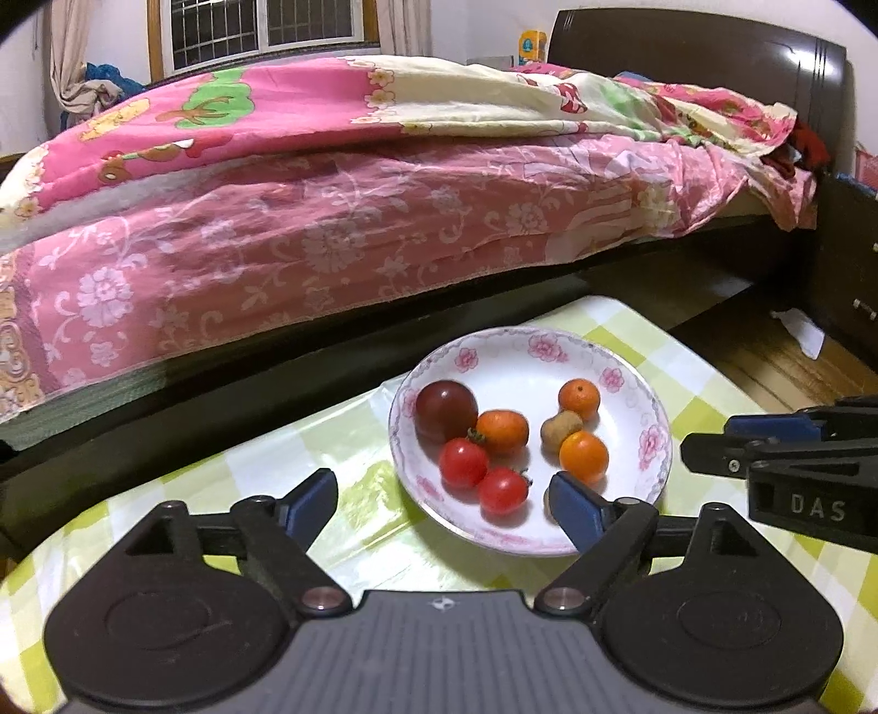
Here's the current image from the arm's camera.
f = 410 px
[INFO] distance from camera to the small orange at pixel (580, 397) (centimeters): 27.2
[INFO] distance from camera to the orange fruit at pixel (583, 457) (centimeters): 23.1
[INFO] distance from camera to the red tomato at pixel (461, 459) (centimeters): 23.7
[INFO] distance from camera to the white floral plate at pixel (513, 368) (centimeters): 31.8
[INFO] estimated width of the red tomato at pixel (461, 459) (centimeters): 2.9
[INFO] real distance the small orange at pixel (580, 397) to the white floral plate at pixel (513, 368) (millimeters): 65
